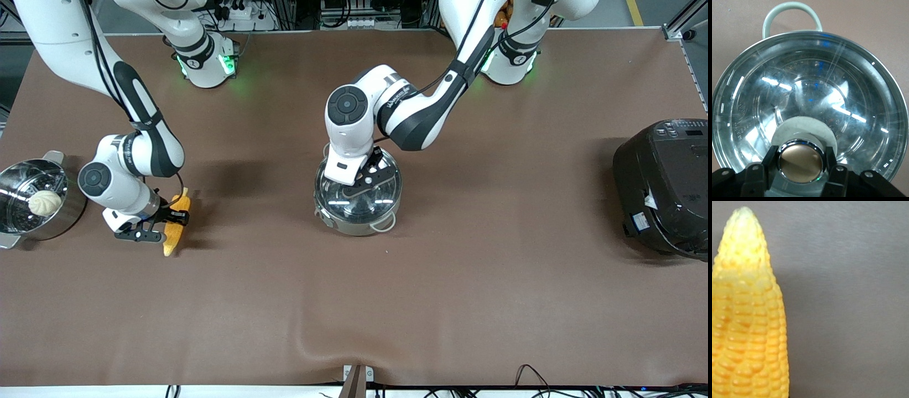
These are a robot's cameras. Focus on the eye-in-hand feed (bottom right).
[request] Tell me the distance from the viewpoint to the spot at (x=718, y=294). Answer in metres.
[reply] 0.113 m from the camera.
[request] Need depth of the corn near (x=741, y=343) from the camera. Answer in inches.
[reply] It's 4.5 in away.
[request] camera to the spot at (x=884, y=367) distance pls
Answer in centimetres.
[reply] Its depth is about 18.6 cm.
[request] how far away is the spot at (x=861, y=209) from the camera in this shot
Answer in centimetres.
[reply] It's 17.1 cm away.
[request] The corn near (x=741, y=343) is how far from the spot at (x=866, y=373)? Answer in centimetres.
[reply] approx 10.0 cm
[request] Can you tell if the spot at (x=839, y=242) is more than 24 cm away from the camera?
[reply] No
